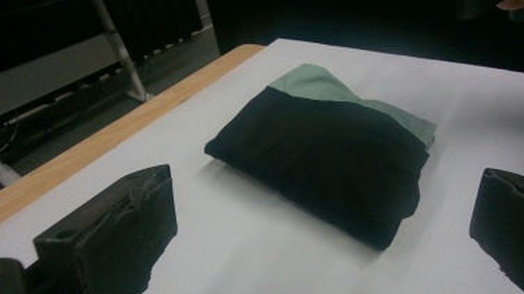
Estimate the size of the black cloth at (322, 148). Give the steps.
True size ≈ 19.9 cm
Endpoints: (246, 105), (417, 202)
Size in the image = √((417 - 246)² + (202 - 105)²) = 197 px
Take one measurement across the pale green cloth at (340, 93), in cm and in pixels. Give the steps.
True size ≈ 17.5 cm
Endpoints: (286, 73), (434, 129)
Size in the image = √((434 - 286)² + (129 - 73)²) = 158 px
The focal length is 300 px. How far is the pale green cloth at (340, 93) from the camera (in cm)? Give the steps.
Distance from the camera = focal length × true size / size in the image = 300 × 17.5 / 158 = 33.2 cm
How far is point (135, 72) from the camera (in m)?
1.746
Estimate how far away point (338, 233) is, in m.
0.274
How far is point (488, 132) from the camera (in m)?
0.360
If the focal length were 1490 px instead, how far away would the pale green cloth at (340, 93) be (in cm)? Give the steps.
Distance from the camera = focal length × true size / size in the image = 1490 × 17.5 / 158 = 165.0 cm
